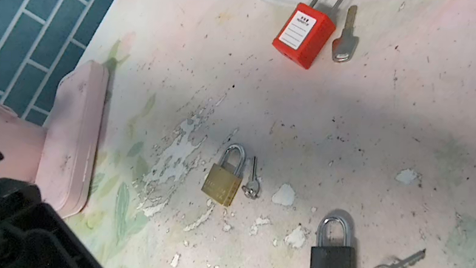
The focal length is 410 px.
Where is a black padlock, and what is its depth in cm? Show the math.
Location: (332, 264)
Edge pixels: (311, 249), (357, 252)
Span in pixels = √((357 - 311)² + (252 - 249)²) = 46 px
Actual span ≈ 3.3 cm
Distance = focal length · actual span / span in pixels = 410 · 3.3 / 46 = 29.4 cm
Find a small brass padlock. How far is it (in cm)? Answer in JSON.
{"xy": [224, 175], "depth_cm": 37.2}
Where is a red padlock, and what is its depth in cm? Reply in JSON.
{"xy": [302, 40], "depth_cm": 36.2}
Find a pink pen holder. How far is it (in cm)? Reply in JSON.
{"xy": [33, 140], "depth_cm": 55.3}
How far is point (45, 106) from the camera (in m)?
0.713
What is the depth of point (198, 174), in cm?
40.5
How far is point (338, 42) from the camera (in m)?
0.361
